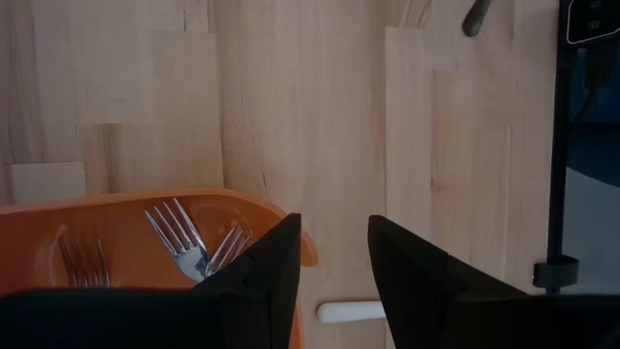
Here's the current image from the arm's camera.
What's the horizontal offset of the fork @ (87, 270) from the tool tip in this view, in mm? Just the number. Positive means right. -167
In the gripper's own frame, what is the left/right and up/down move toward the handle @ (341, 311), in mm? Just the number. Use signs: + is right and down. (15, 148)
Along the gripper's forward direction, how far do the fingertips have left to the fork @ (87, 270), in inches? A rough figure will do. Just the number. 3
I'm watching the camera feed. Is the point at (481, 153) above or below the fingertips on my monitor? above
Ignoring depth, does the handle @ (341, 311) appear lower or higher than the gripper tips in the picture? lower
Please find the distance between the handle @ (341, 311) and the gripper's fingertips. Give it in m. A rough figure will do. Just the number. 0.19
